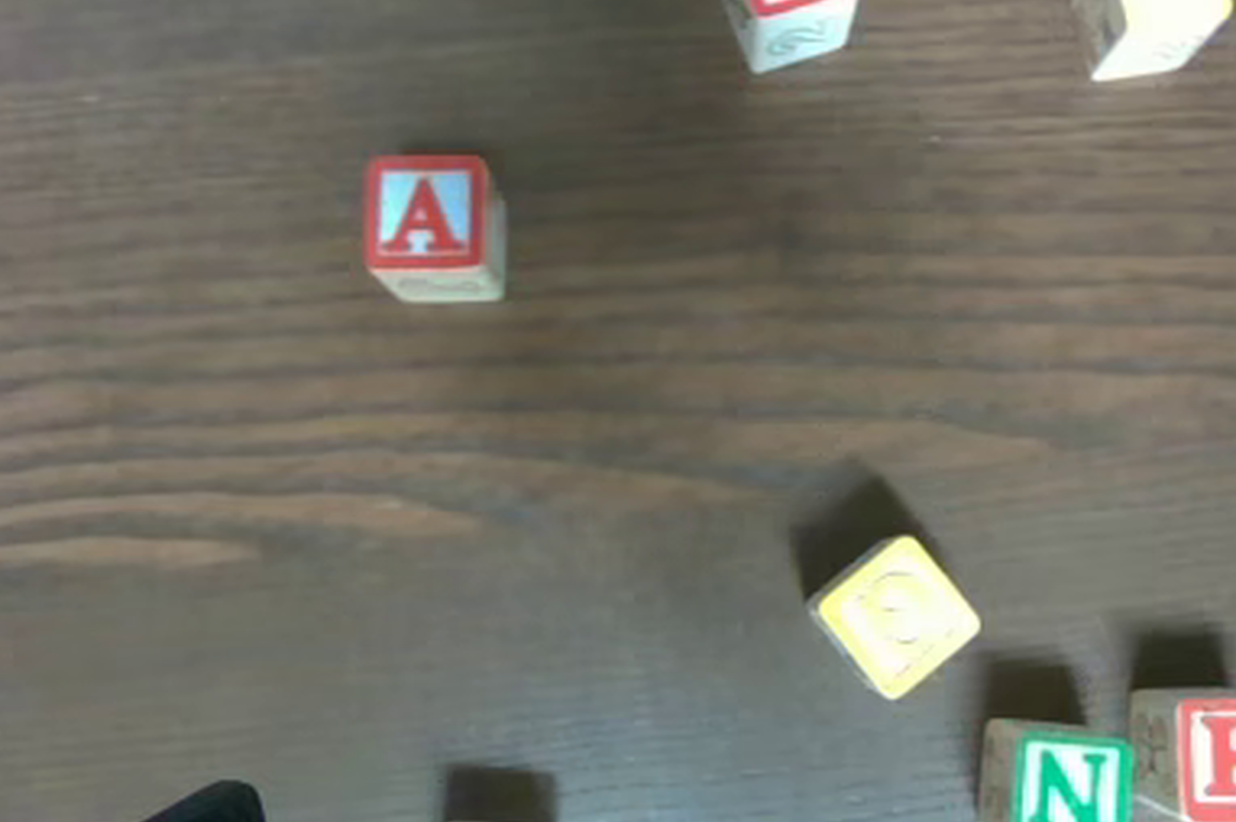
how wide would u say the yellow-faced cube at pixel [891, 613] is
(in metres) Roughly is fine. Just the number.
0.03
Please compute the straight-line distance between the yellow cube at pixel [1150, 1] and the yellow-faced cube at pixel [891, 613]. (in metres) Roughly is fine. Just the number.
0.18
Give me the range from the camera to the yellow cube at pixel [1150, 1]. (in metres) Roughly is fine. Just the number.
0.28
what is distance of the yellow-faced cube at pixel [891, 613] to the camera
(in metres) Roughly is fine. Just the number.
0.26
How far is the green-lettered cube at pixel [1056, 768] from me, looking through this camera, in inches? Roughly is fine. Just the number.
10
